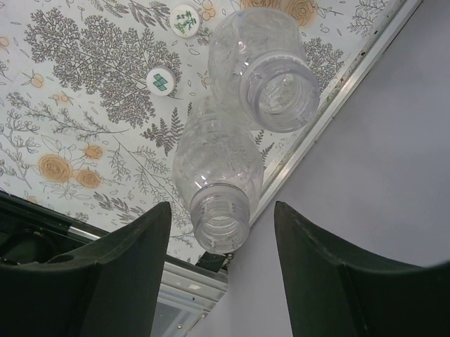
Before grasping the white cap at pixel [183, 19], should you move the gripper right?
no
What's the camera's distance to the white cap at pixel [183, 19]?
That's 26.0 cm.
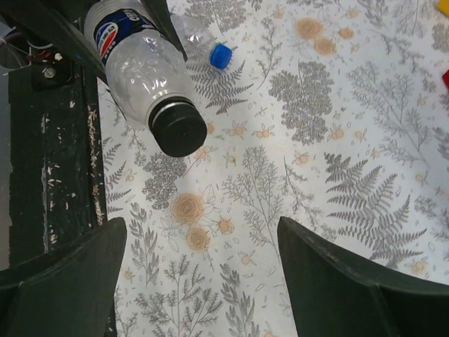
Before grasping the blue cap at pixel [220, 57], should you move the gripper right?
yes
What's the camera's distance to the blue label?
That's 19.8 cm.
